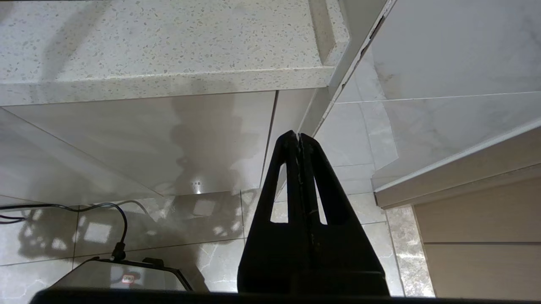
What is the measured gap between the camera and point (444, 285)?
1.053 metres

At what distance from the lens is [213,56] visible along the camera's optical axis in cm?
28.5

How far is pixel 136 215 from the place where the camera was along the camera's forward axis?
110.3 centimetres

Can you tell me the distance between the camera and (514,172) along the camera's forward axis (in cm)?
60.7

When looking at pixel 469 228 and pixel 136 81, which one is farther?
pixel 469 228

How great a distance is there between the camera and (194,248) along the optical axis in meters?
1.092

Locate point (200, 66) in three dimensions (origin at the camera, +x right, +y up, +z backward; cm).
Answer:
(-7.3, 8.9, -28.0)

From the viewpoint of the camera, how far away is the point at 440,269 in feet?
3.467

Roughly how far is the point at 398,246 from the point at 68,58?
1.205 meters

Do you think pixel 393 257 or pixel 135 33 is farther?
pixel 393 257

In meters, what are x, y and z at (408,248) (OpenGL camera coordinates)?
(0.564, -0.392, -1.110)

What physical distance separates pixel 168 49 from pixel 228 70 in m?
0.067

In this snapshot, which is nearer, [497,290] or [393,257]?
[497,290]

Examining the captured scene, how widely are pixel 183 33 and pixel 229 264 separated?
99.0 cm

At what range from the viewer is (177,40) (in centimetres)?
28.8

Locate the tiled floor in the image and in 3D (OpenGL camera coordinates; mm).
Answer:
(211, 236), at (-246, -343, -1110)

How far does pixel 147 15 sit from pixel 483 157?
75.6cm

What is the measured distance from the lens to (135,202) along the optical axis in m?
1.115
